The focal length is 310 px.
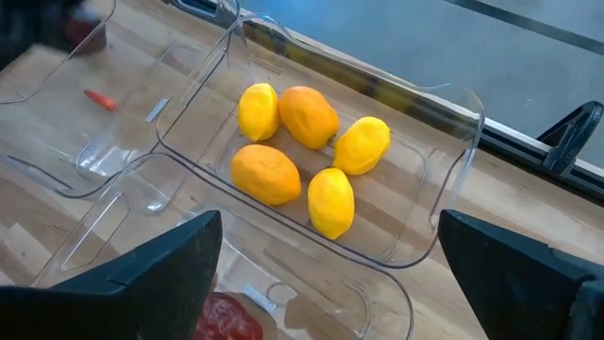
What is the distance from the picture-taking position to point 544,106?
1316mm

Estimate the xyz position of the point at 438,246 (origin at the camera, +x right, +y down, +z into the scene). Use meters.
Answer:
(0.136, 0.080, 0.320)

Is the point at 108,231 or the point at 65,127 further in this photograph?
the point at 65,127

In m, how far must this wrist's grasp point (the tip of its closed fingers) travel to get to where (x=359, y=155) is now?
0.21

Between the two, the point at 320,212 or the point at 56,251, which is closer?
the point at 320,212

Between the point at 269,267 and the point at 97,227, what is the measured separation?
209 millimetres

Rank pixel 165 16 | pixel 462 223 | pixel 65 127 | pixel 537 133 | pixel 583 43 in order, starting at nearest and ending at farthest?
pixel 462 223
pixel 65 127
pixel 165 16
pixel 537 133
pixel 583 43

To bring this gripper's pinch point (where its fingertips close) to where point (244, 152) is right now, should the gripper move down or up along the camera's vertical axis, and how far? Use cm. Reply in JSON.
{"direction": "up", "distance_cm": 3.7}

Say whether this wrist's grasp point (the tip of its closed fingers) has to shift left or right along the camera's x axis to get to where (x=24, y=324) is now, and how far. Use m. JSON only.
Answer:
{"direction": "left", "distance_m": 0.047}

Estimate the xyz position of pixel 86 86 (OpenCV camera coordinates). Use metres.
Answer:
(-0.318, -0.121, 0.435)

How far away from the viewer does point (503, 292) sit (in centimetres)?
7.7

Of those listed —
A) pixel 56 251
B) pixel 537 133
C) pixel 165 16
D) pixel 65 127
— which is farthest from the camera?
pixel 537 133

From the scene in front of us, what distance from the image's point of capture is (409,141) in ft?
1.20

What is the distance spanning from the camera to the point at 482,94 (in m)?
1.36

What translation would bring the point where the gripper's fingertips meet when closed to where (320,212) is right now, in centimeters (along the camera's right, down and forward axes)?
(0.1, 2.2, 18.9)

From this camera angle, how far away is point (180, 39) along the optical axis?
0.45 meters

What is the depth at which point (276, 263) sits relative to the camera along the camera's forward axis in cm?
32.5

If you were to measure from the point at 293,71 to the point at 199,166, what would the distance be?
0.18m

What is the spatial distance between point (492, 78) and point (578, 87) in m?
0.36

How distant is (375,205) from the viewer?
0.34m

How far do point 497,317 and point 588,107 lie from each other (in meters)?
0.37

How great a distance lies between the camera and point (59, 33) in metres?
0.48

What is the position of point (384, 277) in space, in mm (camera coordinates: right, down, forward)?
(78, 108, 313)

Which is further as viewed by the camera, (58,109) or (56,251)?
(58,109)

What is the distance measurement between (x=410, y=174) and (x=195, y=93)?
29.6 centimetres

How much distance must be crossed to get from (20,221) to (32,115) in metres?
0.15

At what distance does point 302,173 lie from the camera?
355 millimetres
